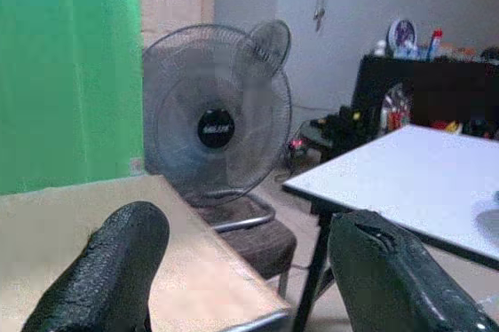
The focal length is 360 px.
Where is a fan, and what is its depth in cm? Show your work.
Position in the image: (217, 123)
Endpoints: (215, 25), (218, 203)
Span in the image = sqrt((218 - 215)**2 + (203 - 25)**2) = 178 px
True span ~ 43.4 cm
Distance from the camera = focal length * true span / span in the image = 360 * 43.4 / 178 = 87.8 cm
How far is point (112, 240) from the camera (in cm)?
7.6
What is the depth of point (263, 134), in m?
0.87
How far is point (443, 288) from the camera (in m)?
0.06
